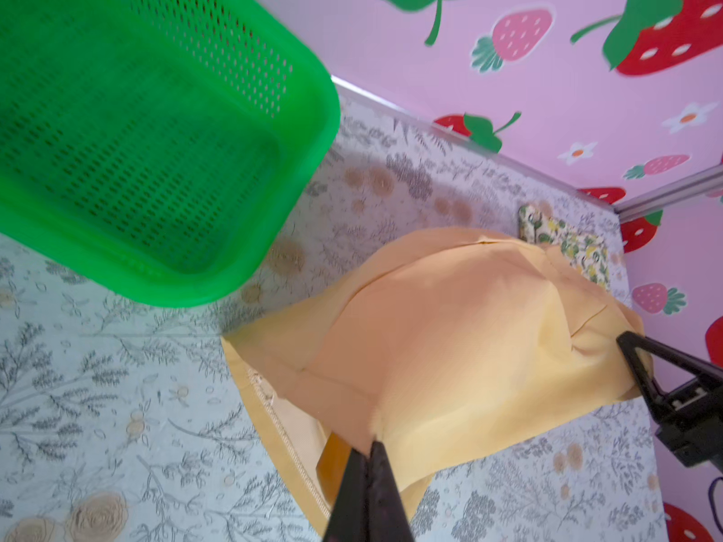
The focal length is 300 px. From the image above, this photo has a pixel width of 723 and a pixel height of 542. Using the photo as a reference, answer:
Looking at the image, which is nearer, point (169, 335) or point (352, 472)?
point (352, 472)

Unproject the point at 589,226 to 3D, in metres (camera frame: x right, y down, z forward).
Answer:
(0.474, -0.086, 0.615)

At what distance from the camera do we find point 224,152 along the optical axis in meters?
0.344

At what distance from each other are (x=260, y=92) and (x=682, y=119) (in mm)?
635

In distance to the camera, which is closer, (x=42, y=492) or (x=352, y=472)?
(x=352, y=472)

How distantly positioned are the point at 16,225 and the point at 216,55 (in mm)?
245

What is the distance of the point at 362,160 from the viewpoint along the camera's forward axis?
41.9 cm

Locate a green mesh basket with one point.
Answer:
(111, 141)

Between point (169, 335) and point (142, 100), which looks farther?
point (142, 100)

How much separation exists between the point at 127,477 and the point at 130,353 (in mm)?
95

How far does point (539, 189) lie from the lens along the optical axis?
57.2 centimetres

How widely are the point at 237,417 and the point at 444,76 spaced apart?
0.459 meters

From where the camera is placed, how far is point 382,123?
449 mm

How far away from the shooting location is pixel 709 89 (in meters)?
0.422

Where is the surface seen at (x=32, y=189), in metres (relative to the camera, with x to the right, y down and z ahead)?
(-0.280, -0.066, 0.269)

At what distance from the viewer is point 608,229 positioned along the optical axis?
64.2 centimetres

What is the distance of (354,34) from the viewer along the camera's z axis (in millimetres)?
361

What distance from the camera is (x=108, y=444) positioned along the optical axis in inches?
10.00
